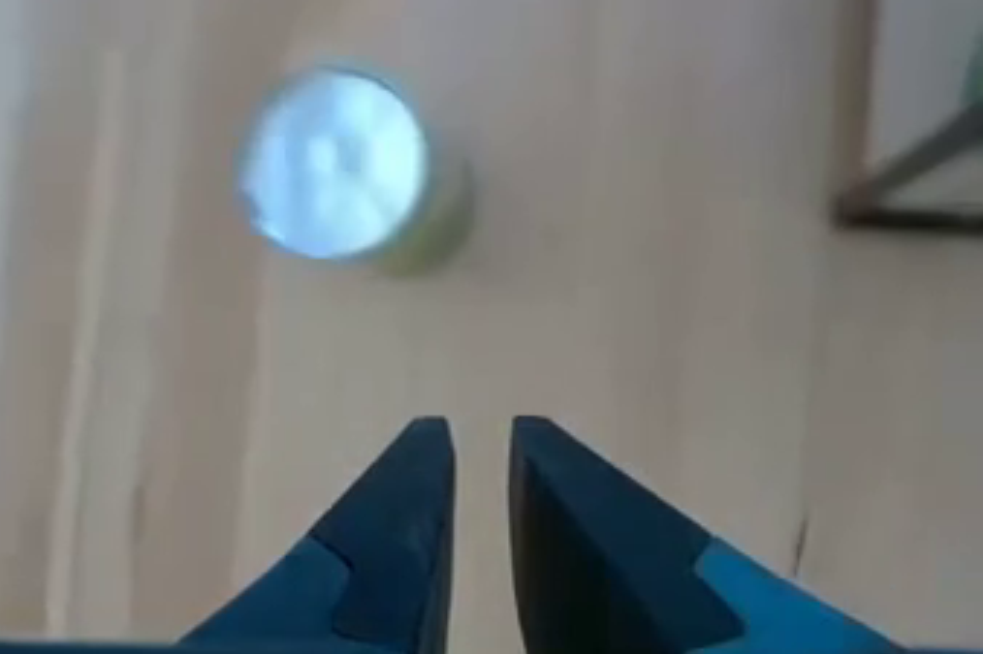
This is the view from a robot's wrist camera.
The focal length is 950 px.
Prompt: Along the approach axis, how far is the can at x=356, y=187 ahead of the jaws? Tell me briefly.
Response: Looks like 8.6 inches.

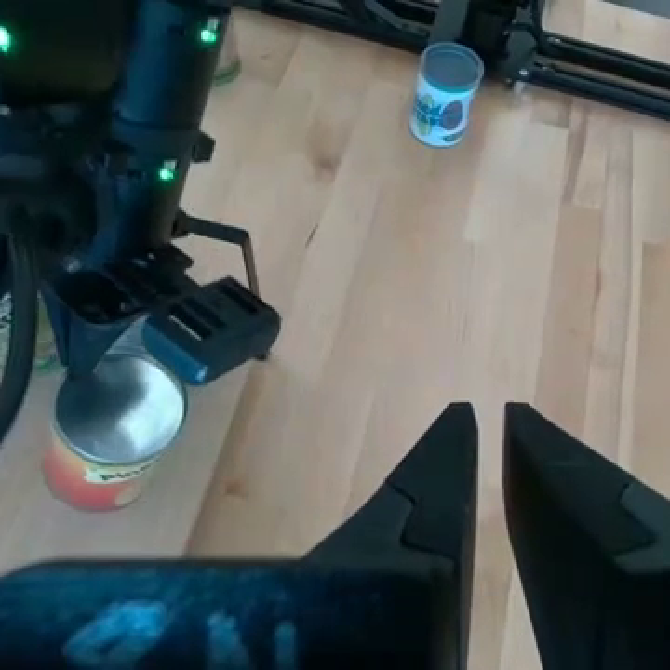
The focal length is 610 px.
Prompt: Along the approach axis, how far is the can at x=120, y=402 ahead of the jaws? Tell me briefly.
Response: Looks like 7.9 inches.

